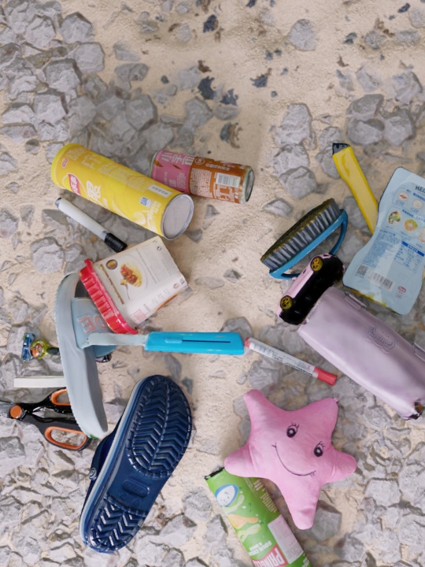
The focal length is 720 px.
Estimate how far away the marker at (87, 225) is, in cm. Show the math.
Edge pixels: (56, 199), (123, 250)
True size across the view ≈ 12.8 cm
Size in the image = √((123 - 56)² + (250 - 199)²) = 84 px
Distance = focal length · true size / size in the image = 720 · 12.8 / 84 = 109.7 cm
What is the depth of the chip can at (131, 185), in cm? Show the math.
Edge pixels: (52, 159), (189, 222)
True size across the view ≈ 21.9 cm
Size in the image = √((189 - 52)² + (222 - 159)²) = 151 px
Distance = focal length · true size / size in the image = 720 · 21.9 / 151 = 104.4 cm
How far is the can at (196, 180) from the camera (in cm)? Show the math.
Edge pixels: (151, 167), (253, 186)
True size across the view ≈ 15.3 cm
Size in the image = √((253 - 151)² + (186 - 167)²) = 104 px
Distance = focal length · true size / size in the image = 720 · 15.3 / 104 = 105.9 cm
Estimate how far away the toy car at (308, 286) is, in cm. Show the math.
Edge pixels: (338, 257), (282, 320)
True size across the view ≈ 12.2 cm
Size in the image = √((338 - 282)² + (320 - 257)²) = 84 px
Distance = focal length · true size / size in the image = 720 · 12.2 / 84 = 104.6 cm
